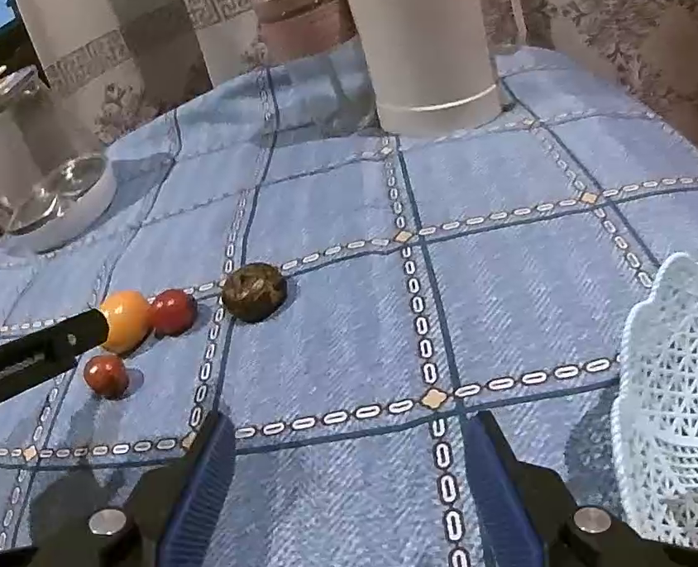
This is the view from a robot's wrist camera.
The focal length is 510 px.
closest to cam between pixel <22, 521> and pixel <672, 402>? pixel <672, 402>
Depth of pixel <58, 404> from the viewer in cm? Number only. 29.9
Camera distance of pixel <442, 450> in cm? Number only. 20.4
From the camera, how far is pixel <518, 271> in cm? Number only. 27.6
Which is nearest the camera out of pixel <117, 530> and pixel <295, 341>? pixel <117, 530>
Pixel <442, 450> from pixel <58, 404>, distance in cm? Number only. 25.6
